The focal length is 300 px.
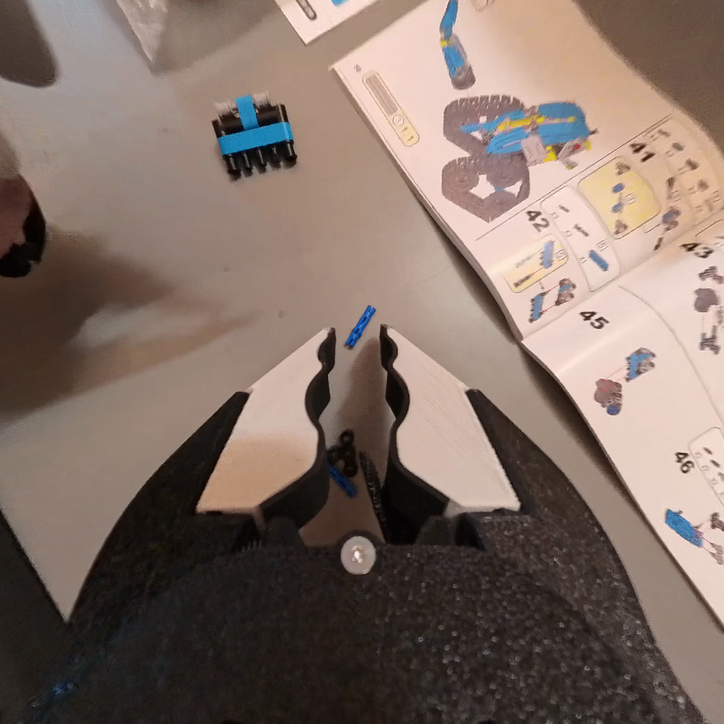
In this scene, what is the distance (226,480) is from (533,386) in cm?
15.6

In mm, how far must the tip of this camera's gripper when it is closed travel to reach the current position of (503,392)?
84

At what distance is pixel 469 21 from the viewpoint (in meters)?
0.167

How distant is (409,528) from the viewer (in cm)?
16.3

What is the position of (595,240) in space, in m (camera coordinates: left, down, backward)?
(-0.117, -0.061, -0.152)

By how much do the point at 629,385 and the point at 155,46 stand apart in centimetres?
30.5

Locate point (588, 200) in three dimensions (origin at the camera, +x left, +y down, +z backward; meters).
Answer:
(-0.114, -0.081, -0.152)

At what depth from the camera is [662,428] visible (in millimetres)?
153

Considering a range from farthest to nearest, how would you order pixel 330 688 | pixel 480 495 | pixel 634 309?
1. pixel 634 309
2. pixel 480 495
3. pixel 330 688

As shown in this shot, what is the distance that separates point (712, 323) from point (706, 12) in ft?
0.565

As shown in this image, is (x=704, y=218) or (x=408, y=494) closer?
(x=408, y=494)

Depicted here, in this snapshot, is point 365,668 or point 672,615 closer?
point 365,668

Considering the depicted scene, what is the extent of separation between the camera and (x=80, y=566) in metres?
0.168

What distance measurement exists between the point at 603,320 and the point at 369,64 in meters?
0.188

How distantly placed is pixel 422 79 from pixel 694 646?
0.333m

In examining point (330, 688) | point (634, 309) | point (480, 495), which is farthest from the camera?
point (634, 309)

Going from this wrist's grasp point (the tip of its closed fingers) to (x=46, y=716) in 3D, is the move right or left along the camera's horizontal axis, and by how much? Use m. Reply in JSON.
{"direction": "left", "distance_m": 0.039}

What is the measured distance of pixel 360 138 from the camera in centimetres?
17.0

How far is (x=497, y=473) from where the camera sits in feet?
0.227

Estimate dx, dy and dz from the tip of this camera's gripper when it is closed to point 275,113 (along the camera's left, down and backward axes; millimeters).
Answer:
(44, -113, -5)

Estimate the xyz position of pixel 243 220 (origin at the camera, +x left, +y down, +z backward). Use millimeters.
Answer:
(67, -80, -171)

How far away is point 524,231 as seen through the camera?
0.154 metres

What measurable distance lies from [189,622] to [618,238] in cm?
21.3

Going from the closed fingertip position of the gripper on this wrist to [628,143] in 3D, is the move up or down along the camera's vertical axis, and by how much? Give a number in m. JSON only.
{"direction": "up", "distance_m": 0.095}

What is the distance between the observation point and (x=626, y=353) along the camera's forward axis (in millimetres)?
150

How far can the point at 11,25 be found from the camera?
0.228 feet

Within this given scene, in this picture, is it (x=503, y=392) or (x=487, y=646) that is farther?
(x=503, y=392)
